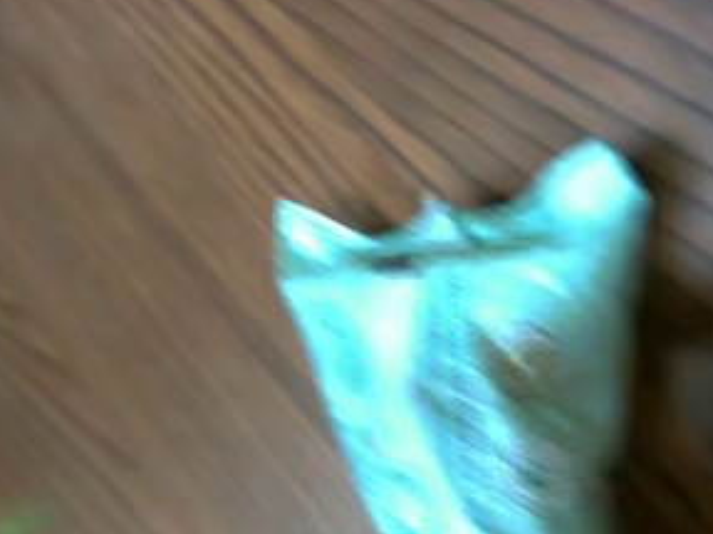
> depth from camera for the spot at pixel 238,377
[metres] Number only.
0.23
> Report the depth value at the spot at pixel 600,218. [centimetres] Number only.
14
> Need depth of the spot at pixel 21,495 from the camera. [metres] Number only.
0.35
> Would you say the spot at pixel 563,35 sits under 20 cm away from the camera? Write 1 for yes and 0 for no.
1
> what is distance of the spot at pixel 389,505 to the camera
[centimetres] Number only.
17
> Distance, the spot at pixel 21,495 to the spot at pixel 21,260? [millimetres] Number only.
115
